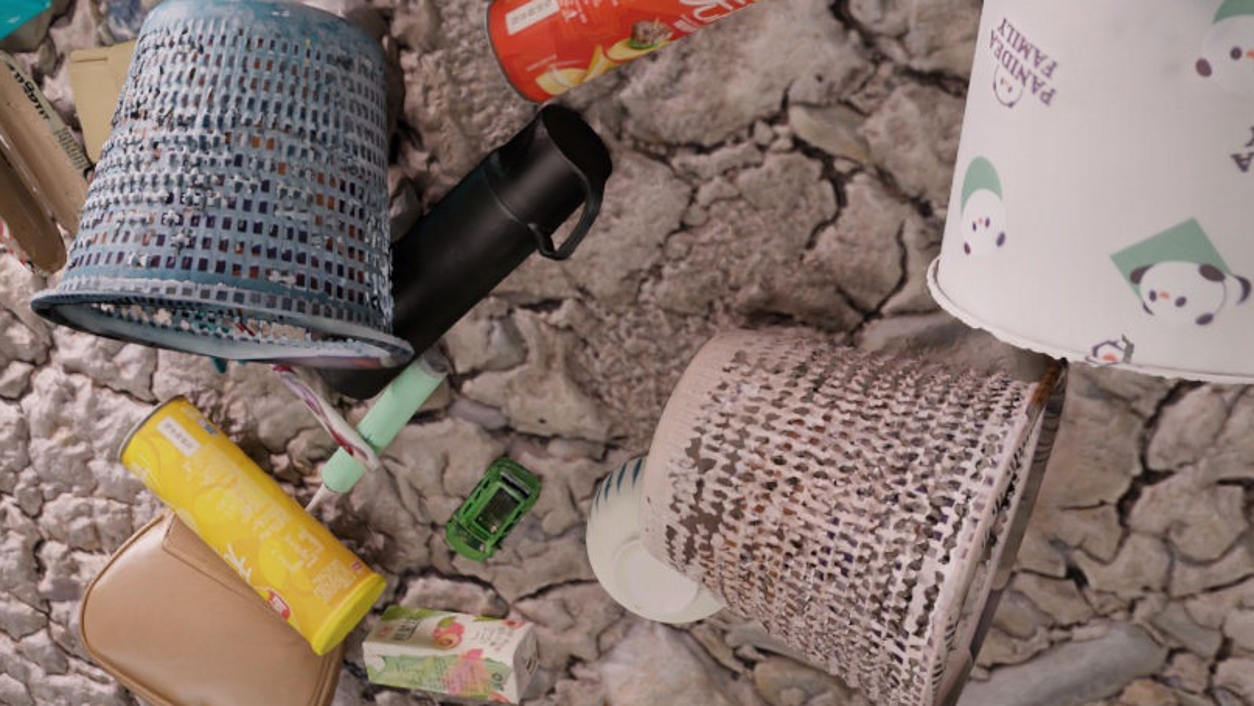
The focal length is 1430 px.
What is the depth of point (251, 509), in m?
1.015
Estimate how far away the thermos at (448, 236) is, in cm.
91.8
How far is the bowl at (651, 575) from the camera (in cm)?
95.8
